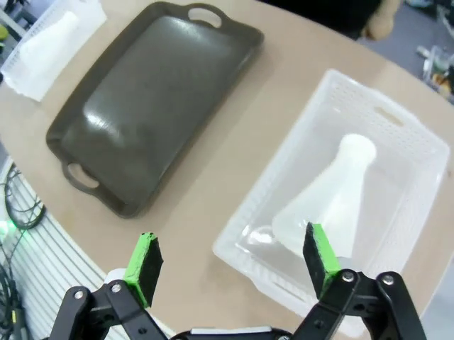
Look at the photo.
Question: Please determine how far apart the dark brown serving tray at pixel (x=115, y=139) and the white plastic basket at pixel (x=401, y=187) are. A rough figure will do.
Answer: ~48cm

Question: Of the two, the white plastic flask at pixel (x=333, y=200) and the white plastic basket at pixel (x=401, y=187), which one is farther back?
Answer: The white plastic basket

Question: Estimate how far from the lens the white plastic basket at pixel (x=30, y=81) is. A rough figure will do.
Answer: ~42cm

